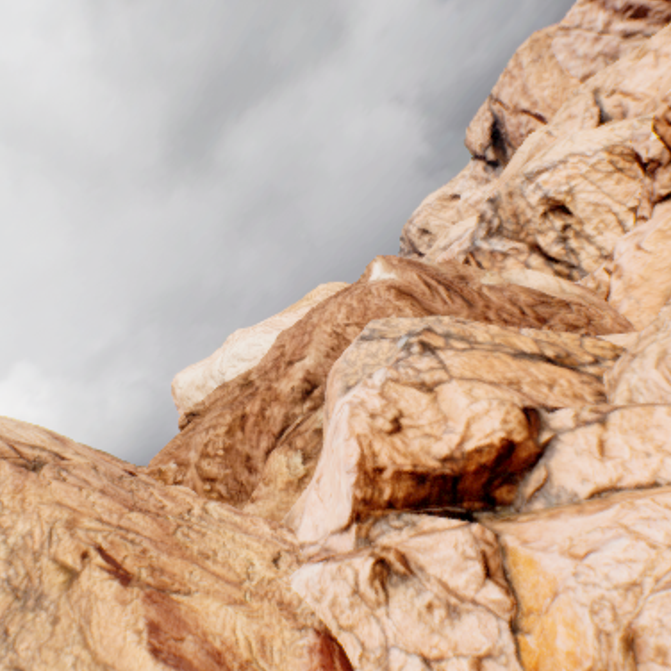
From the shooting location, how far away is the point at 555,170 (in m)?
48.4

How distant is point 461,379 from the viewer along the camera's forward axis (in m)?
15.2

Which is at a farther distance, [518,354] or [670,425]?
[518,354]

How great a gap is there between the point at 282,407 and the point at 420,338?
6653 mm

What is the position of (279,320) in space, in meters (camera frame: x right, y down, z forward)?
(-3.89, -1.10, 37.38)

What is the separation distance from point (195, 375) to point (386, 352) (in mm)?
25427

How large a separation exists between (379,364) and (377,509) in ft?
15.8

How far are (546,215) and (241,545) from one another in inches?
1666

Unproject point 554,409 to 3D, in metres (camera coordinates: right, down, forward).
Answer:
(5.06, 1.69, 14.50)

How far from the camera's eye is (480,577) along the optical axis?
11.5 m

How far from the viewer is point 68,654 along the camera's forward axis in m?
8.12

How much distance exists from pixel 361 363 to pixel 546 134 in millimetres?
57527

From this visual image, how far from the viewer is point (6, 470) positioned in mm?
12175

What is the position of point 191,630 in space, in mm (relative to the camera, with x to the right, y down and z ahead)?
(-2384, 4755, 9349)

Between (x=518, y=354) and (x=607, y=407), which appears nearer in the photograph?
(x=607, y=407)

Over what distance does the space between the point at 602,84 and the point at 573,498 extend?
61860 mm

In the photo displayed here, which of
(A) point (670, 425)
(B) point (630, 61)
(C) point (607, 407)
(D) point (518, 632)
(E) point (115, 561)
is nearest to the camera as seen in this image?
(E) point (115, 561)

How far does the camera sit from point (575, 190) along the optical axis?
47.1 m

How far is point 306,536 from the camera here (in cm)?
1540

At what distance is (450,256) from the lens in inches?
2422

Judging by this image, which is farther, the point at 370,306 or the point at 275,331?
the point at 275,331

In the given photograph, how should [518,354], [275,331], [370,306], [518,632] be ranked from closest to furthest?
1. [518,632]
2. [518,354]
3. [370,306]
4. [275,331]

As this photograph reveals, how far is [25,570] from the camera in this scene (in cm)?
963
